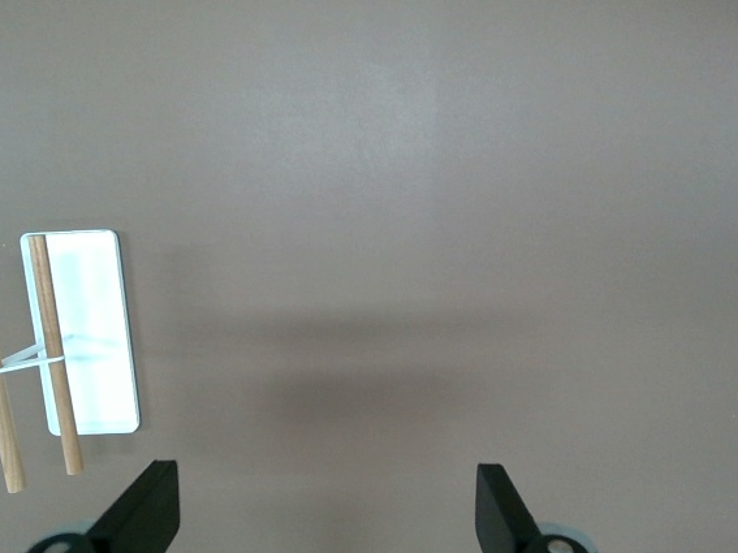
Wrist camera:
Measured from the camera, the farther of the rack at (46, 355) and the surface at (220, 547) is the surface at (220, 547).
The Euclidean distance from the surface at (29, 56) to the rack at (46, 355) measures 12 inches.
The surface at (234, 175) lies at roughly 22 inches from the camera.
In this image, the depth of the surface at (80, 245) is roughly 22 inches.
The range from the camera to the surface at (557, 211) is 22 inches.
The distance from the camera to the surface at (372, 228) comes out to 22 inches.
From the lens, the surface at (29, 56) is about 21 inches away.
From where the picture was taken, the surface at (579, 203) is about 22 inches away.
